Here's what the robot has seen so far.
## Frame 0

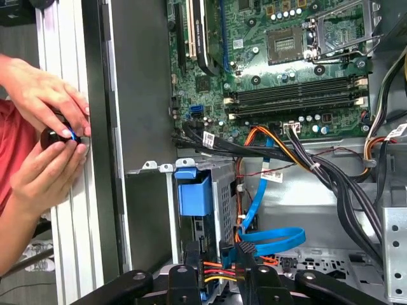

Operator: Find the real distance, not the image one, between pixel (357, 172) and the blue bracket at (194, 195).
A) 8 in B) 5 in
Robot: A
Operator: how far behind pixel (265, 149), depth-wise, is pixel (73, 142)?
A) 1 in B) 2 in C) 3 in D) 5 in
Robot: D
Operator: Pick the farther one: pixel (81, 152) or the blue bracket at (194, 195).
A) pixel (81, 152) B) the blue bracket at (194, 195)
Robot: A
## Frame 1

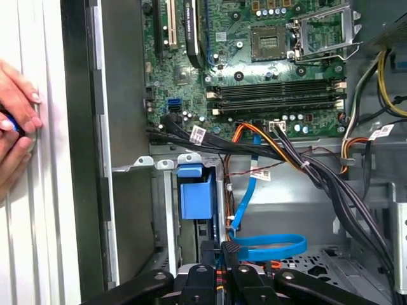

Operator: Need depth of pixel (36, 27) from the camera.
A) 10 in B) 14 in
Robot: B
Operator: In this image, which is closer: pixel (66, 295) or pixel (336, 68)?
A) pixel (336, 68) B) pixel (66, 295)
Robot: A
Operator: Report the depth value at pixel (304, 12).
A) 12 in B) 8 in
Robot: A
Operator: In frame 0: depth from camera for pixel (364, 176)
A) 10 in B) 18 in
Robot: A
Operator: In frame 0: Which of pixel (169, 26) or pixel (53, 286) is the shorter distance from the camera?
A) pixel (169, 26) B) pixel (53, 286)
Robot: A
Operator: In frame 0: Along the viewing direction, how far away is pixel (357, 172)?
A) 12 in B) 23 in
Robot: A
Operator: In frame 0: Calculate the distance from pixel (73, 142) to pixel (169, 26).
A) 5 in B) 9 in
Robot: B
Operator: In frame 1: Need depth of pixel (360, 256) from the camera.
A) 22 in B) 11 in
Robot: B
